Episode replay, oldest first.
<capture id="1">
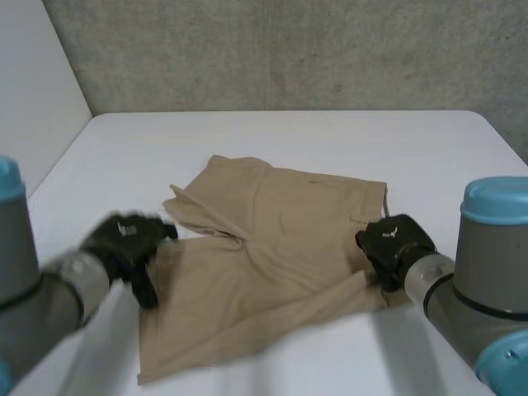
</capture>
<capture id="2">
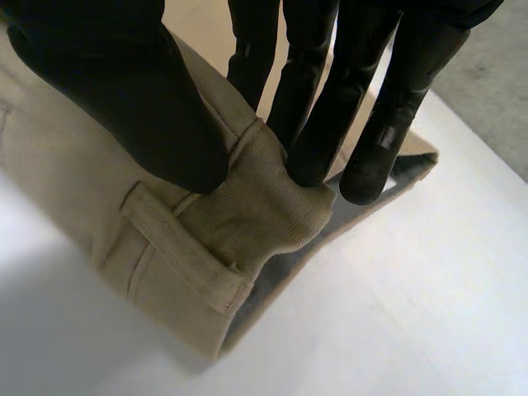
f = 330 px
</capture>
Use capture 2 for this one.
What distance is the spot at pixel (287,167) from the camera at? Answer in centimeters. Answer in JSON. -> {"value_cm": 11.5}
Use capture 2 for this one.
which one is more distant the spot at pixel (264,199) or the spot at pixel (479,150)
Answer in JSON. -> {"value": "spot at pixel (479,150)"}
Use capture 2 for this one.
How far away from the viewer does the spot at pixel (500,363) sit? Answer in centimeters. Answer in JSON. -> {"value_cm": 23.2}
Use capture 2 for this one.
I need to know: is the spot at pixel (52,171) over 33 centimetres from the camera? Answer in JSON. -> {"value": false}
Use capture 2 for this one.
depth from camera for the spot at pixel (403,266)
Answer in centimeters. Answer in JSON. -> {"value_cm": 23.6}
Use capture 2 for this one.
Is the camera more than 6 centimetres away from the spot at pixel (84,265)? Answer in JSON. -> {"value": true}
